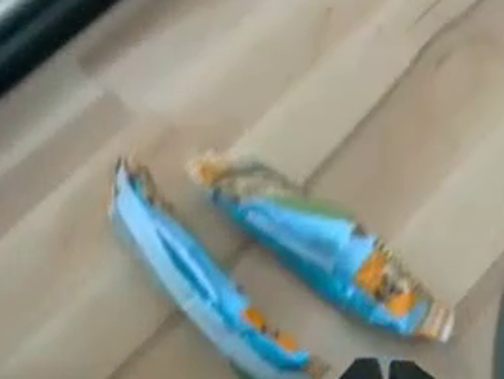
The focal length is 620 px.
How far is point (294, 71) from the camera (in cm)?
31.0
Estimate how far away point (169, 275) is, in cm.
25.4
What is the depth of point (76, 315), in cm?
27.4
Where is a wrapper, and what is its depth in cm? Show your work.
Location: (326, 247)
Edges: (213, 153), (437, 340)
Apparent size = √((437 − 213)² + (340 − 153)²) = 292 px
True size ≈ 13.4 cm
Depth = focal length × true size / apparent size = 620 × 13.4 / 292 = 28.5 cm
